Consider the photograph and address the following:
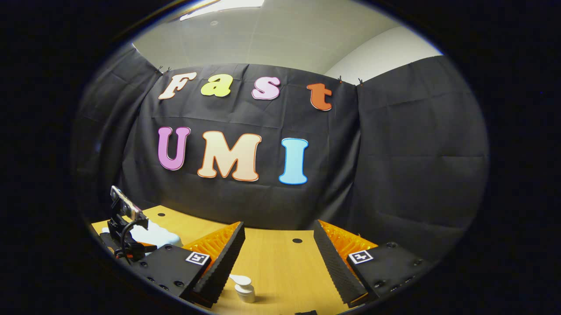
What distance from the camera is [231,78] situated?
2.800 ft

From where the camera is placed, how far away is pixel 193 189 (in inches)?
28.69

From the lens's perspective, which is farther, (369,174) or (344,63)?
(344,63)

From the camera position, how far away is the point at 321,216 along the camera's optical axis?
0.888 meters

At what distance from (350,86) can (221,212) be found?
1.555m

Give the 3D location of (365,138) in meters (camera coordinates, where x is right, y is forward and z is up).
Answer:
(0.636, 0.903, 0.194)

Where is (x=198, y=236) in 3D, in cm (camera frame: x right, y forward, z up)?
(-43.9, 54.8, -45.3)

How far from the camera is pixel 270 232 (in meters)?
0.760

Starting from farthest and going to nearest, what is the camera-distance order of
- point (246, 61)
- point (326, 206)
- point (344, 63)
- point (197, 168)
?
point (246, 61) → point (344, 63) → point (326, 206) → point (197, 168)

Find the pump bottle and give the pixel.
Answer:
[244, 288]

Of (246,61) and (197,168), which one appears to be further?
(246,61)

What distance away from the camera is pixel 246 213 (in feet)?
2.563

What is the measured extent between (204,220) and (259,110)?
0.912 metres

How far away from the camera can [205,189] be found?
29.43 inches

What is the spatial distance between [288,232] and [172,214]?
80.2 cm

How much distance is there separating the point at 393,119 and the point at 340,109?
1.431 ft

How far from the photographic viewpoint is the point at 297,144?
0.875 m

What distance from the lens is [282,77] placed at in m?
0.933
